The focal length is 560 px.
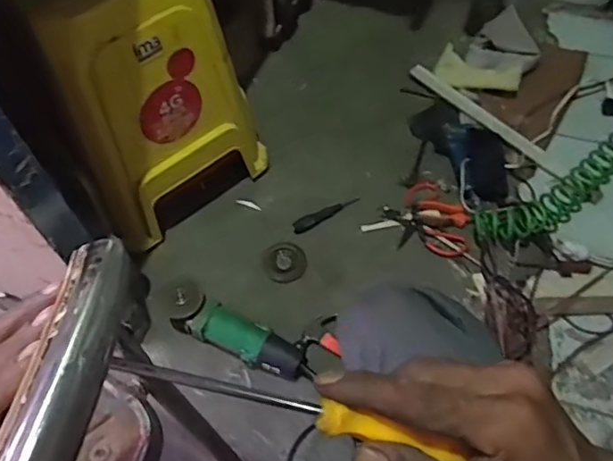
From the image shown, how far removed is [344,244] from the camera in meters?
1.073

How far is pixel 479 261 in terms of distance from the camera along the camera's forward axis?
3.487 ft

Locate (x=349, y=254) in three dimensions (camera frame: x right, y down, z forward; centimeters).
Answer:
(8.0, 4.3, 106.1)

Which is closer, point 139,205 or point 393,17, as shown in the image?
point 139,205

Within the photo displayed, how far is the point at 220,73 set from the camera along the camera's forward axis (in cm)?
94.2

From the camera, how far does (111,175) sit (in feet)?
3.036

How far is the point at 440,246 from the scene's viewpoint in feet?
3.535

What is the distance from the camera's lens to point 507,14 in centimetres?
133.6

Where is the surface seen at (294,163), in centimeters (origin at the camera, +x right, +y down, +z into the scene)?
(-2.7, -14.2, 117.7)

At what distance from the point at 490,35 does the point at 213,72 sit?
0.761 metres

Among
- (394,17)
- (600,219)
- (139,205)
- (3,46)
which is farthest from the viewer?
(394,17)

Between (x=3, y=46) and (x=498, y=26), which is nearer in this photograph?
(x=3, y=46)

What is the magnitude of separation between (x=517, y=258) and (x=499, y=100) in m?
0.393

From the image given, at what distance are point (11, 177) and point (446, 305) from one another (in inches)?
19.76

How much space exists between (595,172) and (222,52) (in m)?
0.766

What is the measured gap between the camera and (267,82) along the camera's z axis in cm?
128.5

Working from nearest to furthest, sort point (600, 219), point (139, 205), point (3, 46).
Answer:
point (3, 46), point (139, 205), point (600, 219)

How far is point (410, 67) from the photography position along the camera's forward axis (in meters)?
1.325

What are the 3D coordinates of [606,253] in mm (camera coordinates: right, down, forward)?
(565, 41, 1081)

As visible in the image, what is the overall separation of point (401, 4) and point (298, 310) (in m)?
0.836

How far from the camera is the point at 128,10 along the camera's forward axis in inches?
30.20

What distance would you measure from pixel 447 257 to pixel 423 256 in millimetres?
44

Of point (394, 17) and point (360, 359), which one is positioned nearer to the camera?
point (360, 359)
